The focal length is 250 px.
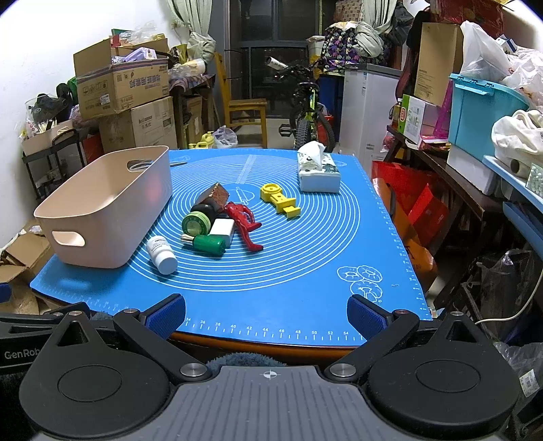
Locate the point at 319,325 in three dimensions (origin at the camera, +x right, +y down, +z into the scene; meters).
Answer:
(0.062, 0.108, 0.300)

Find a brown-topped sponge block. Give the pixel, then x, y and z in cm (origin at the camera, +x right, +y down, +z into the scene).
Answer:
(217, 194), at (-9.9, -8.4, 46.5)

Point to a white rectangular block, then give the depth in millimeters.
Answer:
(222, 229), 423 millimeters

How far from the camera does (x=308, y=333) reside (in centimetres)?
29.2

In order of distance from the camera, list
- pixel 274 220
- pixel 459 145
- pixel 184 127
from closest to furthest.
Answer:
pixel 274 220
pixel 459 145
pixel 184 127

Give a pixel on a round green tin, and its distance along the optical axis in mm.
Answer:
[196, 223], 415 mm

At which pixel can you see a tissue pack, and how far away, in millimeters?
[317, 170], 553 millimeters

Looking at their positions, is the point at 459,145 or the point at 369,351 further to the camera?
the point at 459,145

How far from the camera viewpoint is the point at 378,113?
4.566 ft

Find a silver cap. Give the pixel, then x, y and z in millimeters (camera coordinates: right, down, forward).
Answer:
[187,238], at (-138, 0, 407)

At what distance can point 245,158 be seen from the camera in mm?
756

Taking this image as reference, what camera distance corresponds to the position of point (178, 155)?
0.805 metres

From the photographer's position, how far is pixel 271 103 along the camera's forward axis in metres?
3.112

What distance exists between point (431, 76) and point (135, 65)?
54.52 inches

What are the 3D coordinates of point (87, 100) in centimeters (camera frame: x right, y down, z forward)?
(-86.2, -65.1, 82.1)

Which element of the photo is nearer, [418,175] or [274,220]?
[274,220]

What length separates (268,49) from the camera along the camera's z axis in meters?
2.601

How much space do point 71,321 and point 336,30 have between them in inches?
100.20

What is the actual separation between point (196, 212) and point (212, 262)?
0.305 feet

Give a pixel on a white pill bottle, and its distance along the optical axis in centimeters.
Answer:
[162, 255], 35.3 centimeters

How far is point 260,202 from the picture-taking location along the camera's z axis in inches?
21.26

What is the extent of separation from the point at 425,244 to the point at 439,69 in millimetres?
799

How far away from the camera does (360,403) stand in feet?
0.147
